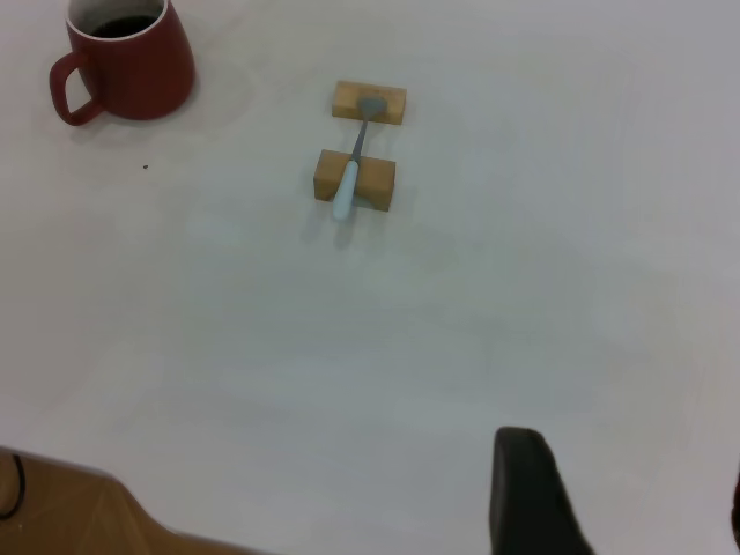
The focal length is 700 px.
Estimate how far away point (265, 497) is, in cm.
45.1
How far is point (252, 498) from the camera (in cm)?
45.0
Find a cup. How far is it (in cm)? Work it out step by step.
Position in the image: (127, 64)
Edges: (56, 63), (193, 63)
Size in pixels = 193 − 56 = 137 px
True size ≈ 10.7 cm
Depth = focal length × true size / size in pixels = 700 × 10.7 / 137 = 54.7 cm
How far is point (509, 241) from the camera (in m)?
0.552
